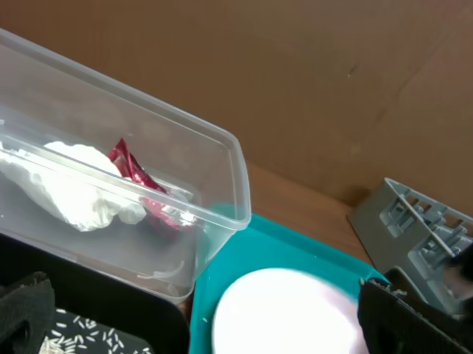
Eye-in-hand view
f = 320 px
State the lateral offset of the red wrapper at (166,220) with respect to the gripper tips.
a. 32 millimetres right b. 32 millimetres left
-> b
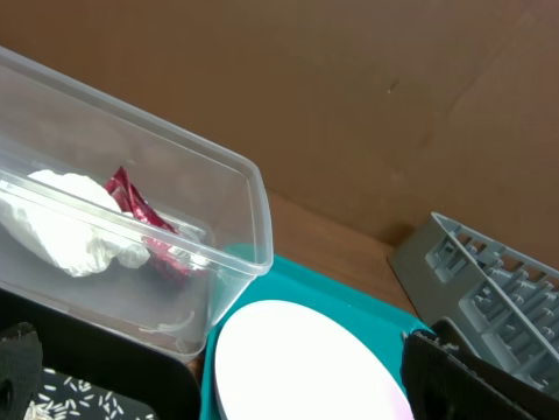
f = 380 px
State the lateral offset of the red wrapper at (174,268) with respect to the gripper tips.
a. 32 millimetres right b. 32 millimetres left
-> b
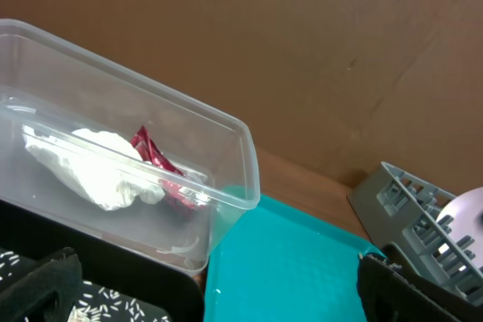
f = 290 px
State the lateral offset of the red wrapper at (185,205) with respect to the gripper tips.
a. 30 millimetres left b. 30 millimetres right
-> a
